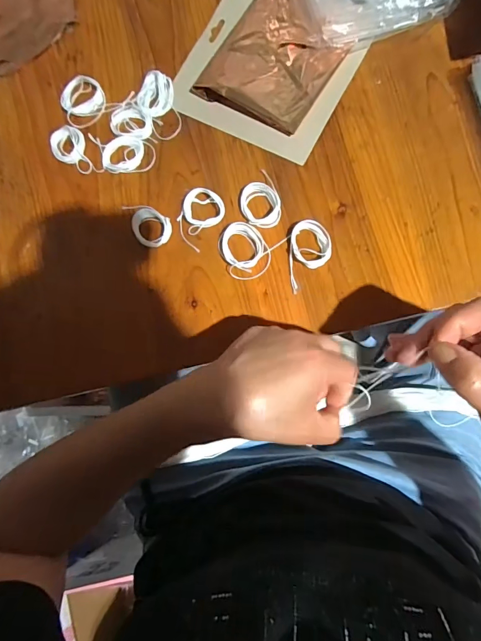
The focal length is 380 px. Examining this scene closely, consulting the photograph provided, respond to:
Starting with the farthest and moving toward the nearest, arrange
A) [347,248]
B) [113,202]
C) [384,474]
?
1. [384,474]
2. [113,202]
3. [347,248]

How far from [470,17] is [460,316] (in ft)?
1.04

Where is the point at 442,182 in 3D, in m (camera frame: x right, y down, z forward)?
(0.180, -0.123, 0.339)

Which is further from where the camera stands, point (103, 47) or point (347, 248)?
point (103, 47)

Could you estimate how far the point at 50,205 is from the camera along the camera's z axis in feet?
1.27

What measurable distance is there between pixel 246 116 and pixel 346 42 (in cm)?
11.7

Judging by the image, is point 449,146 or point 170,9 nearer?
point 449,146

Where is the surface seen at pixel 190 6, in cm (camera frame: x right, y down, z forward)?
(-5.2, -33.1, 40.0)

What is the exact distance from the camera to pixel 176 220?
0.36m

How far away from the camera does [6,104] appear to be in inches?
16.07

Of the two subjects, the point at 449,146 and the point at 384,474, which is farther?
the point at 384,474

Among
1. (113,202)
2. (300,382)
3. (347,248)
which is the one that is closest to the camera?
(300,382)

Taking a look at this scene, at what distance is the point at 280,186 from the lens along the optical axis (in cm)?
36.1

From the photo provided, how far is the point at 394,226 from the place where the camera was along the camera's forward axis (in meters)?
0.34

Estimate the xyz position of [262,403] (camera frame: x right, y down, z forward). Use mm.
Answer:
(14, 53, 245)

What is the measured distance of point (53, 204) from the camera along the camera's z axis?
38.7 cm

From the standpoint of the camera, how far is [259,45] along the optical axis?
1.209 ft

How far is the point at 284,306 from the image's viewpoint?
345mm

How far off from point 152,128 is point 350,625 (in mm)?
436

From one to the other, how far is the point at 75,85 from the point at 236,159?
19.1 centimetres

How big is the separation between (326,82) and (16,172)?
325 millimetres

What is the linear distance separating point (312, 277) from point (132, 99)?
260 millimetres

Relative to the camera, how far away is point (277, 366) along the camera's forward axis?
253 mm
